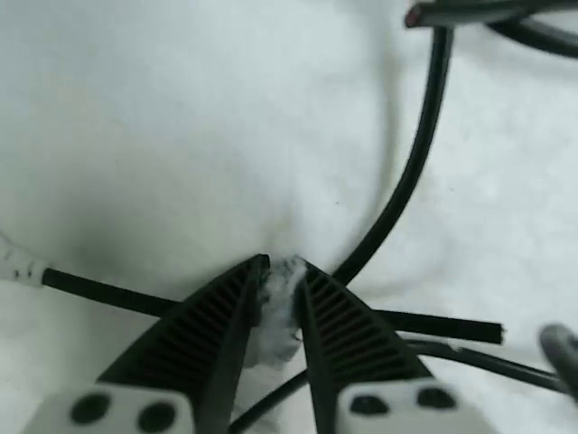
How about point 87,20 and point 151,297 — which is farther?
point 151,297

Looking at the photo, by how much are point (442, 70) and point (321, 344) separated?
6.9cm

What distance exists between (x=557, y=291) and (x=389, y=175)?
0.061m

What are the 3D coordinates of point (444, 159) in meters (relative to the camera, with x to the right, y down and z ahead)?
(0.037, -0.015, 0.103)

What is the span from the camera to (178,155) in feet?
0.344

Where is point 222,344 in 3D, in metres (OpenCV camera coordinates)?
(-0.018, 0.030, 0.095)

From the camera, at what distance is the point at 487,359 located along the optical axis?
0.126 m

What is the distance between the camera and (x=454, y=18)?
8.9 centimetres

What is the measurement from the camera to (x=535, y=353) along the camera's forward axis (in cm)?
12.6

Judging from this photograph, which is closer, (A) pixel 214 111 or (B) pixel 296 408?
(A) pixel 214 111

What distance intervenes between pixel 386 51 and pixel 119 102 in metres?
0.065

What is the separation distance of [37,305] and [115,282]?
2.7 centimetres

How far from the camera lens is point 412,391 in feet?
0.254

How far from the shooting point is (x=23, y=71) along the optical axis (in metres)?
0.098

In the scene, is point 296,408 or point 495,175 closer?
point 495,175

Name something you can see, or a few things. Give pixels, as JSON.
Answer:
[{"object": "black cable", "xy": [117, 295]}]

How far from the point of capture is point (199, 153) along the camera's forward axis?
0.104 m

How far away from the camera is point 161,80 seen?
0.097 m
